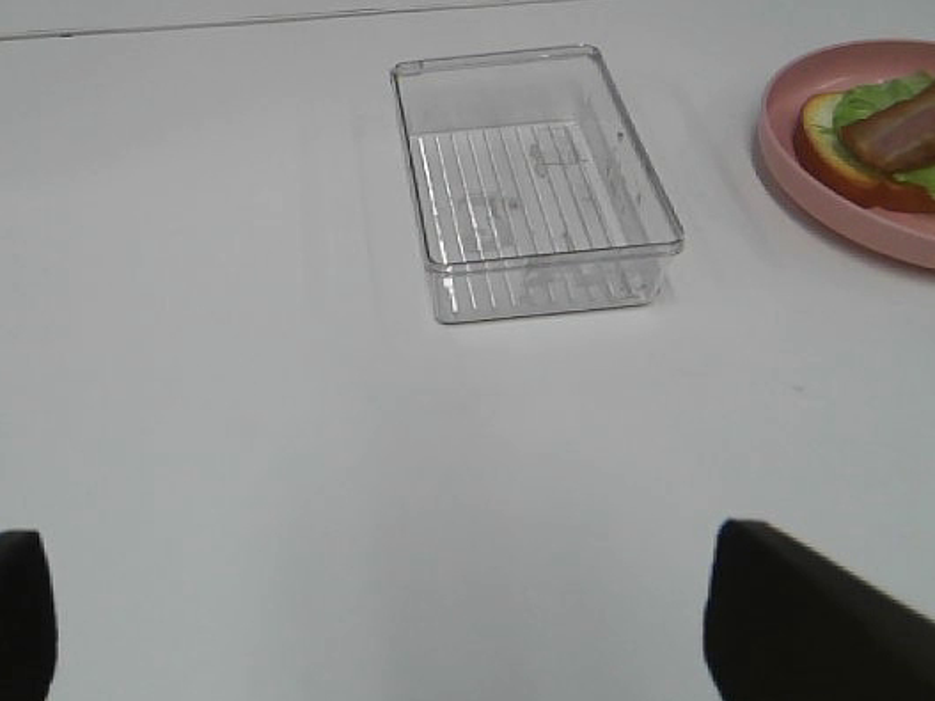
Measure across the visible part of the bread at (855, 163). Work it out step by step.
Actual size ≈ 9.1 cm
Opposite edges: (801, 108), (901, 210)
Size in pixels = √((901 − 801)² + (210 − 108)²) = 143 px
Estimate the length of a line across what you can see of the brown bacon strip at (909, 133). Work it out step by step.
Actual size ≈ 3.7 cm
Opposite edges: (894, 105), (926, 163)
Size in pixels = √((926 − 894)² + (163 − 105)²) = 66 px
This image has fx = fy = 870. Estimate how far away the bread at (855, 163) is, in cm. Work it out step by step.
Distance = focal length × actual size ÷ size in pixels = 870 × 9.1 ÷ 143 = 55.4 cm
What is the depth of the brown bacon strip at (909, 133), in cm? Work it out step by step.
Distance = focal length × actual size ÷ size in pixels = 870 × 3.7 ÷ 66 = 48.8 cm
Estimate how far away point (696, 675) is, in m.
0.354
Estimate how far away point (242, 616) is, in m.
0.375
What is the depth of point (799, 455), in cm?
41.9
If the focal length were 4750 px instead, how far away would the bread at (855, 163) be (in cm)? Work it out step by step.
Distance = focal length × actual size ÷ size in pixels = 4750 × 9.1 ÷ 143 = 302.3 cm
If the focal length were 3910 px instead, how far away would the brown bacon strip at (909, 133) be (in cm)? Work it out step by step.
Distance = focal length × actual size ÷ size in pixels = 3910 × 3.7 ÷ 66 = 219.2 cm
